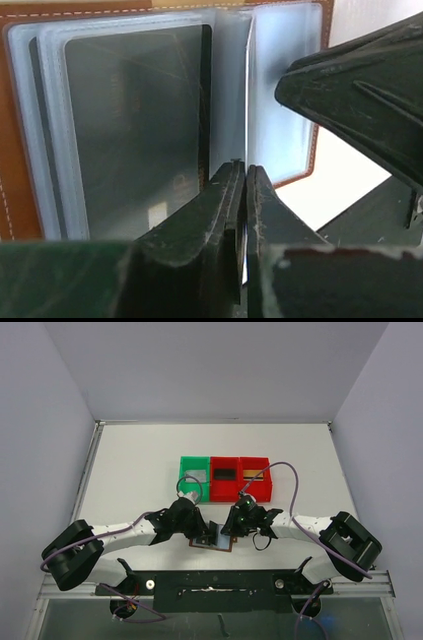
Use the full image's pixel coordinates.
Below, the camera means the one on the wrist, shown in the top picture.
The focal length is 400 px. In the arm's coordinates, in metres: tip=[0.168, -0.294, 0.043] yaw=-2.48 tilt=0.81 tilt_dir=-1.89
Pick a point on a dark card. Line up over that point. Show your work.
Dark card: pixel (139, 132)
Where the gripper would land: (202, 139)
Error right in the picture ~ -0.027 m
Error up in the picture ~ 0.012 m
Picture right, in the arm's axes = (cos(yaw), sin(yaw)) = (cos(-2.48), sin(-2.48)) = (-0.789, -0.614)
Picture up, in the arm's axes = (-sin(yaw), cos(yaw)) = (0.614, -0.789)
Move = error right * picture right + error up * picture up = -0.027 * (-0.789, -0.614) + 0.012 * (0.614, -0.789) = (0.029, 0.007) m
Target = tip + move = (0.168, -0.294) + (0.029, 0.007) = (0.197, -0.287) m
Length of the move = sqrt(0.029**2 + 0.007**2) = 0.030 m
Lined up before the move (within 0.02 m)? 0.030 >= 0.02, so no
